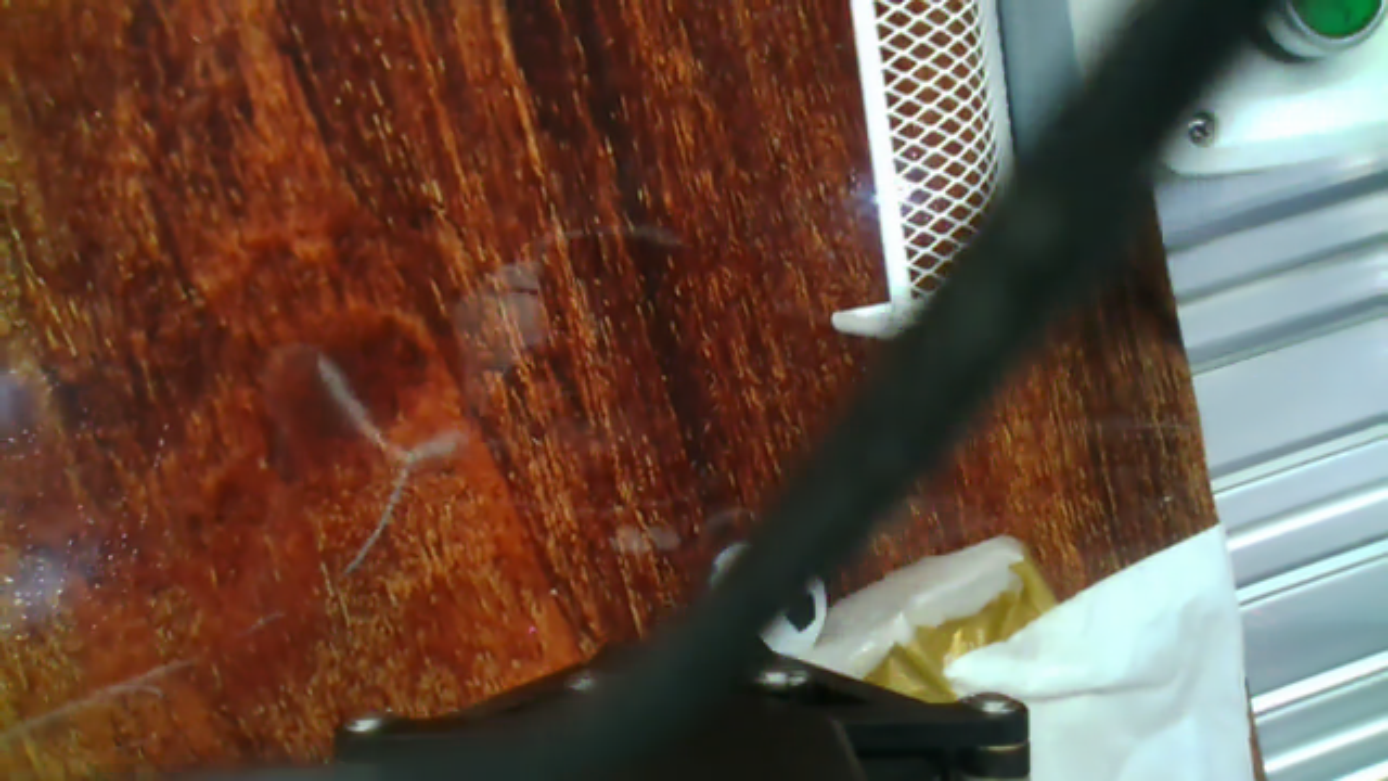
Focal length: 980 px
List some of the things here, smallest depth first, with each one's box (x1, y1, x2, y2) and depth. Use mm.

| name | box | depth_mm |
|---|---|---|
| white metal mesh basket | [835, 0, 1011, 336] | 228 |
| yellow plastic packet | [865, 558, 1056, 703] | 260 |
| white tissue | [946, 527, 1254, 781] | 294 |

